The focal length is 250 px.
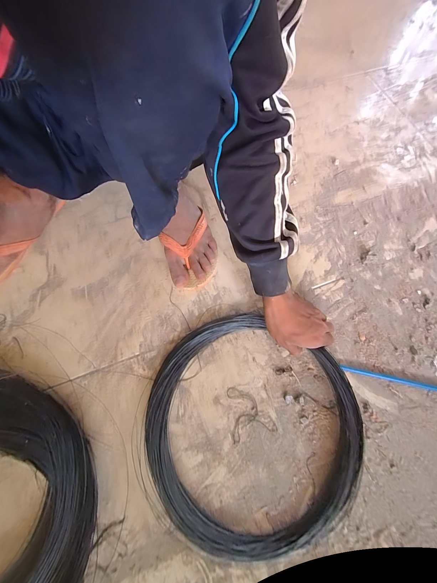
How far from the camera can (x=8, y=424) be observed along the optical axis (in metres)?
0.315

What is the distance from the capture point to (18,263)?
0.431 meters

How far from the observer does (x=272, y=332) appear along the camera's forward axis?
352mm

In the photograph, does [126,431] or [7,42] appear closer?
[7,42]

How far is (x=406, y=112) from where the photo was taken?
24.08 inches

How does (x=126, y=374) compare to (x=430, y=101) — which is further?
(x=430, y=101)

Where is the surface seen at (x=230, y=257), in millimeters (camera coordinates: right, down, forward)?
(23, -63, 458)

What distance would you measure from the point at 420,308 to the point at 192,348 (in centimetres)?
40.5

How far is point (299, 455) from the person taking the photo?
0.345 meters

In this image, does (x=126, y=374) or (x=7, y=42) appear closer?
(x=7, y=42)

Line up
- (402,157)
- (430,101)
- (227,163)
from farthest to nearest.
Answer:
1. (430,101)
2. (402,157)
3. (227,163)

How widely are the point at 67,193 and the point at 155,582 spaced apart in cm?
52.1

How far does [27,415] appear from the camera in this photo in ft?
1.064

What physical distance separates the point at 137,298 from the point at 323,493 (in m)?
0.392

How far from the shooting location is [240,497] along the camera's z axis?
0.324m

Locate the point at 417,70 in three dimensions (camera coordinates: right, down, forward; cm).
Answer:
(56.3, -62.6, 69.5)

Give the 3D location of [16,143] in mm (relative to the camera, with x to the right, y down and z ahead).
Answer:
(-209, -153, 255)

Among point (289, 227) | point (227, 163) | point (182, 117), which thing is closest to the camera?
point (182, 117)

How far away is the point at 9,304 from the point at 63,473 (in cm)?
27.7

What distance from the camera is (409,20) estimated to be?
77.9cm

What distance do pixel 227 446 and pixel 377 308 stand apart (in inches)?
13.34

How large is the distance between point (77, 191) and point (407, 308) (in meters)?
0.582

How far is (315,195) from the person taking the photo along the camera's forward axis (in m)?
0.520
